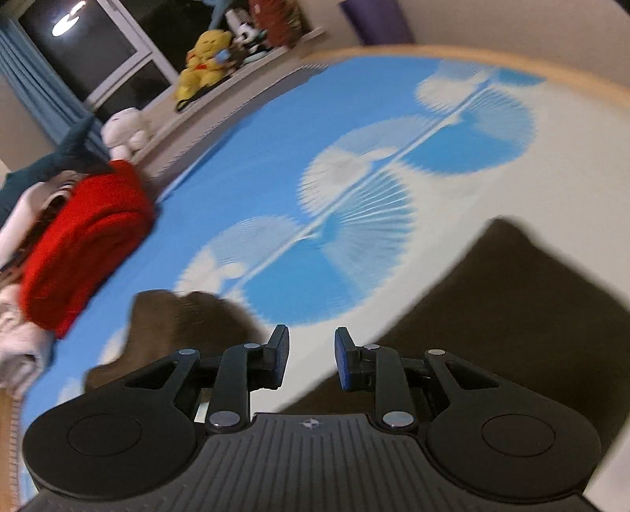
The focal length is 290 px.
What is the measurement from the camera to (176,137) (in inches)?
41.52

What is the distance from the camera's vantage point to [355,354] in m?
0.099

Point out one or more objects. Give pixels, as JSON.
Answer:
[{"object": "dark window", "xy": [78, 47]}]

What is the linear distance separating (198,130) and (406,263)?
1.124 m

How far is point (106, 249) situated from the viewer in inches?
26.94

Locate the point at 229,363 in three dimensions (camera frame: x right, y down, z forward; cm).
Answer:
(-2.5, 2.9, 8.4)

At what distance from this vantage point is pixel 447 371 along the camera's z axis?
7.6cm

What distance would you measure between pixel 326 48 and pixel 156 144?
0.847 meters

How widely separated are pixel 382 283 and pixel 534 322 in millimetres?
158

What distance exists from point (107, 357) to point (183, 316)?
1.178ft

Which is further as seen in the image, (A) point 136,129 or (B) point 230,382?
(A) point 136,129

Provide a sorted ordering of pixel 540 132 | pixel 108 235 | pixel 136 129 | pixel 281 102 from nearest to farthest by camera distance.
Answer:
pixel 540 132, pixel 108 235, pixel 281 102, pixel 136 129

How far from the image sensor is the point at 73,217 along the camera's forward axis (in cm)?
60.5

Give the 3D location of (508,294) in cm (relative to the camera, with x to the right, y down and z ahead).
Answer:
(17.5, 2.5, 22.2)

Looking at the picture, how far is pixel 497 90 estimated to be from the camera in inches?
14.67

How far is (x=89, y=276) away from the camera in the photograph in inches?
27.33

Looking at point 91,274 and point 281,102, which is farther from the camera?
point 281,102

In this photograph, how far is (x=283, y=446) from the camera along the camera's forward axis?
0.163 ft
